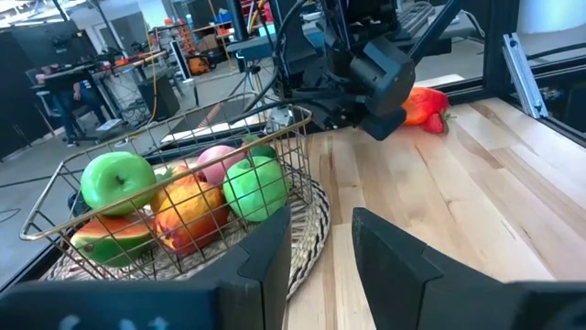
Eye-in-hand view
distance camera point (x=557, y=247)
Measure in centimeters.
The depth is 26.3 centimeters.
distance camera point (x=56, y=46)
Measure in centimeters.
The depth is 374.8 centimeters.
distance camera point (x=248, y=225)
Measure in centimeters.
The depth is 38.3 centimeters.
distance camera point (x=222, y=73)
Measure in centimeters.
The depth is 503.5 centimeters.
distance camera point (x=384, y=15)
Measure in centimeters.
The depth is 35.5 centimeters.
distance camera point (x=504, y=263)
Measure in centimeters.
The depth is 26.2 centimeters.
